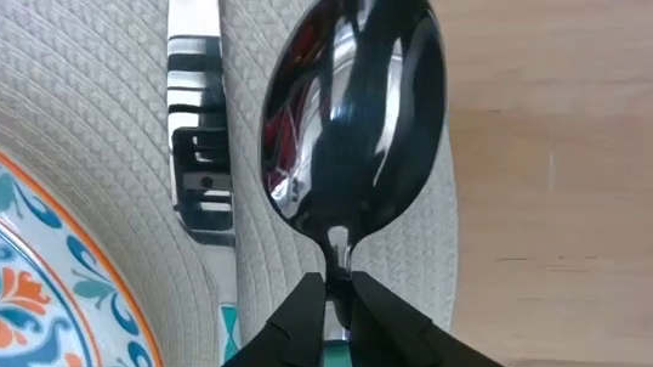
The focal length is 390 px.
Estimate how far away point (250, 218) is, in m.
0.119
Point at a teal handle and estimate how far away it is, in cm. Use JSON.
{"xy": [333, 366], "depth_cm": 9.3}
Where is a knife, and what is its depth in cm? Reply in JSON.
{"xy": [200, 169], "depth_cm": 11.1}
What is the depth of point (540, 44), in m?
0.100
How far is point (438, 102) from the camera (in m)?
0.085
